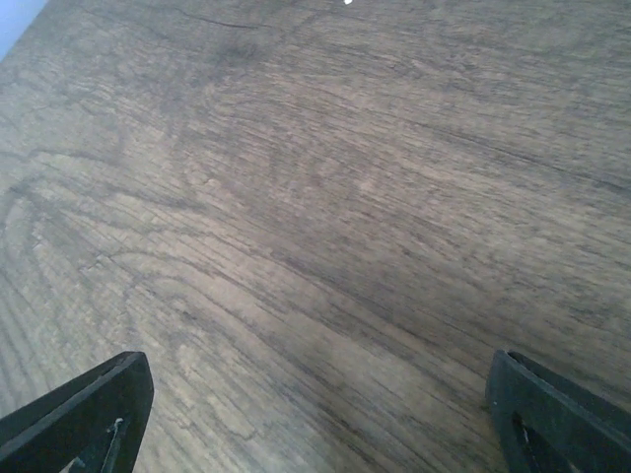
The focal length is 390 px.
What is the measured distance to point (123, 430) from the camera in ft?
0.273

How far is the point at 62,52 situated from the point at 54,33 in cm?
5.0

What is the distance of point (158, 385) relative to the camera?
0.146 meters

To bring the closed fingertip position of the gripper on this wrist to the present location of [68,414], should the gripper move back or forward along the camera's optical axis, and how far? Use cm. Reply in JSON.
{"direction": "back", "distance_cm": 3.0}

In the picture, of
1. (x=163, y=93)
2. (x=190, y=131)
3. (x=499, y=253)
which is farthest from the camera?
(x=163, y=93)

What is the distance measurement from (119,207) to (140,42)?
0.139m

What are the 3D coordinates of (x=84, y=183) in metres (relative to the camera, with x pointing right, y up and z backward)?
(-0.137, 0.031, -0.228)

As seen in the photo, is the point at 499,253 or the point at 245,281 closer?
the point at 499,253

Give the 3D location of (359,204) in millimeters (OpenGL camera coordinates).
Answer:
(16, 11, -138)

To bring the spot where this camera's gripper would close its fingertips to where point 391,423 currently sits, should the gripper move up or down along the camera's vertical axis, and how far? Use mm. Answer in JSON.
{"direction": "down", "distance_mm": 17}

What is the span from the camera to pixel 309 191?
150 mm

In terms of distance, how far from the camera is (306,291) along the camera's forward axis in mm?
134

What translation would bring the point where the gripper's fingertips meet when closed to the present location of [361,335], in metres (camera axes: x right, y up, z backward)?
(0.013, 0.004, -0.024)

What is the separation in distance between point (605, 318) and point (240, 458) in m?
0.111

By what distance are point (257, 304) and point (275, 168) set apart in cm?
5.8

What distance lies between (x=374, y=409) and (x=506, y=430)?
0.036m

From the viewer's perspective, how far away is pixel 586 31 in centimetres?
12.6

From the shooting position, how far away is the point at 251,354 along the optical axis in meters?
0.134

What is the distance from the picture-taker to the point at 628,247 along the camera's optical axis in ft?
0.320

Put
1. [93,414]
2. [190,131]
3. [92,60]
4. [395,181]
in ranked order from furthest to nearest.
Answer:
[92,60]
[190,131]
[395,181]
[93,414]

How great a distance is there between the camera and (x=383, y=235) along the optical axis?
12.9 cm

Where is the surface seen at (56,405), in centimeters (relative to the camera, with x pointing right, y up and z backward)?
(-4.5, -2.9, -6.6)

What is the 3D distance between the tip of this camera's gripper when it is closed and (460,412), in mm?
39

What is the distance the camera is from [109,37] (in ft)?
0.969

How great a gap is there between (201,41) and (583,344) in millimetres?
241

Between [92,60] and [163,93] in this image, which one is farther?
[92,60]

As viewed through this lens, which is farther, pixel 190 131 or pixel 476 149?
pixel 190 131
